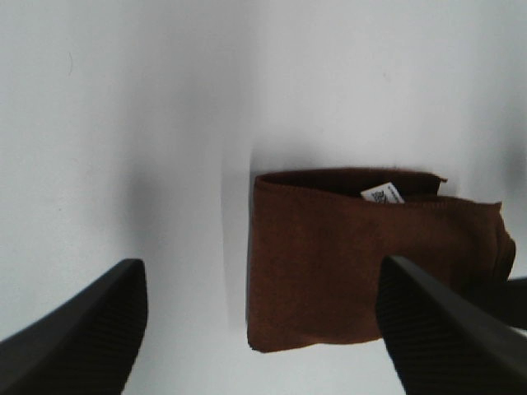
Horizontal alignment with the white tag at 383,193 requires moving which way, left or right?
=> right
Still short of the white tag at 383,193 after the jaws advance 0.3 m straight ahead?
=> no
